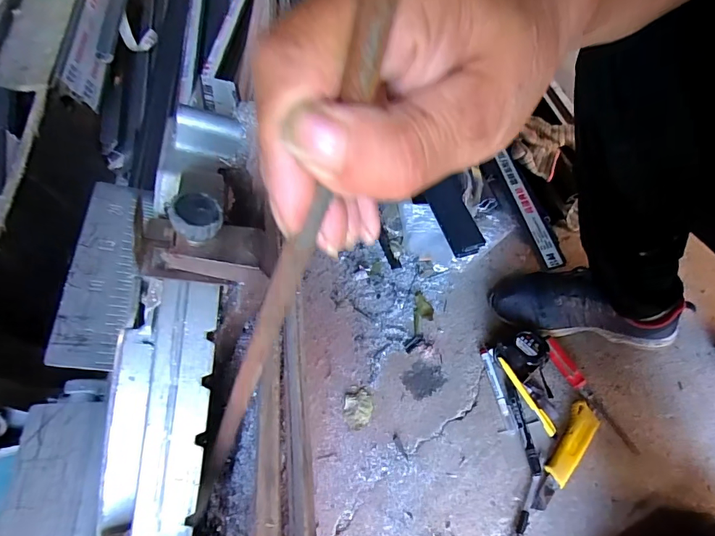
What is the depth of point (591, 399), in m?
0.62
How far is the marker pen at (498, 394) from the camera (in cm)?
63.6
